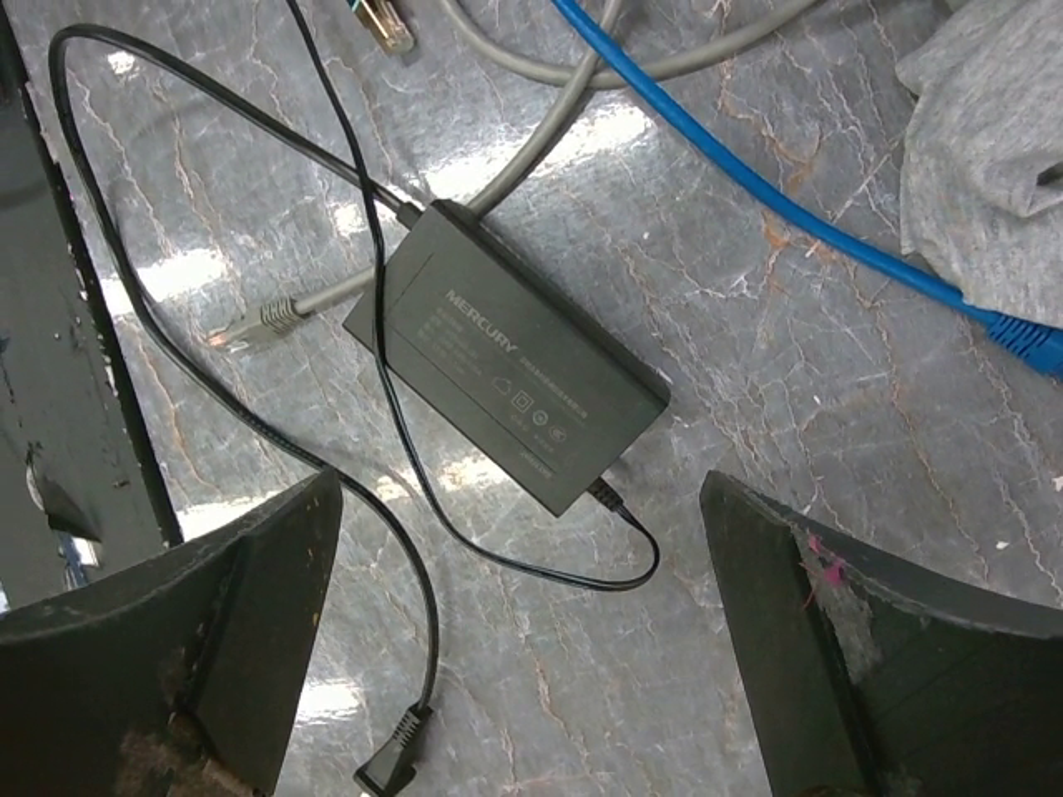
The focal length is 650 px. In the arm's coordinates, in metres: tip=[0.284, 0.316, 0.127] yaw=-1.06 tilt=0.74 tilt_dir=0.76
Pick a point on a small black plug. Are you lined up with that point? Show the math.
Small black plug: at (389, 771)
Where the gripper would land, going straight down: (571, 427)
Offset right in the image ≈ -0.085 m
Offset up in the image ≈ -0.163 m
Image right, in the arm's axes = (cos(yaw), sin(yaw)) = (cos(-1.06), sin(-1.06)) = (0.489, -0.872)
Image up, in the arm's axes = (-sin(yaw), cos(yaw)) = (0.872, 0.489)
Move = offset right × image right + offset up × image up = -0.085 × (0.489, -0.872) + (-0.163) × (0.872, 0.489) = (-0.184, -0.006) m
Target = tip + move = (0.284, 0.316) + (-0.184, -0.006) = (0.100, 0.310) m
Length of the move = √((-0.184)² + (-0.006)²) = 0.184 m
Lined up (within 0.02 m)? 0.184 ≥ 0.02, so no
